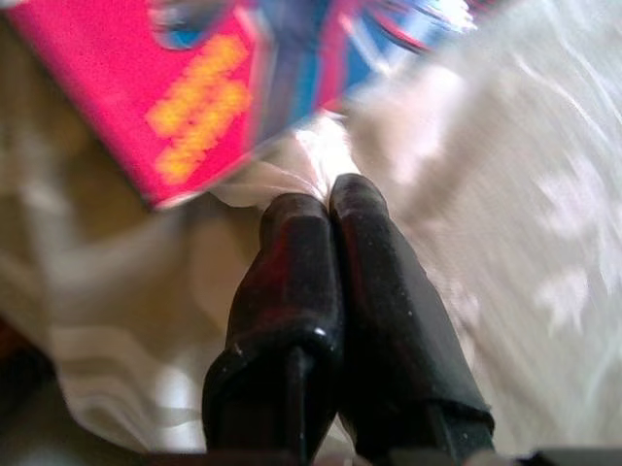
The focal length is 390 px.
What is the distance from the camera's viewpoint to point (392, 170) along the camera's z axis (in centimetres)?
11.8

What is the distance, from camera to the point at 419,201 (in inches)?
4.69

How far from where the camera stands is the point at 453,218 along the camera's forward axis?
12.0 cm

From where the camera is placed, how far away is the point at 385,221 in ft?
0.237

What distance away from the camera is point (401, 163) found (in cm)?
11.9

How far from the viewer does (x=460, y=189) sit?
122 millimetres

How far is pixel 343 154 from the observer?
110 mm

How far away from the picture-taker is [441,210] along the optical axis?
0.120 m

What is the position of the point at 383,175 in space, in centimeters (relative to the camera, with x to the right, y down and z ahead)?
(2.2, -1.6, 11.8)

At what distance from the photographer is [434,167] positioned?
0.399 feet

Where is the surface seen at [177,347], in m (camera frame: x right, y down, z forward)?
(-0.036, 0.032, 0.106)
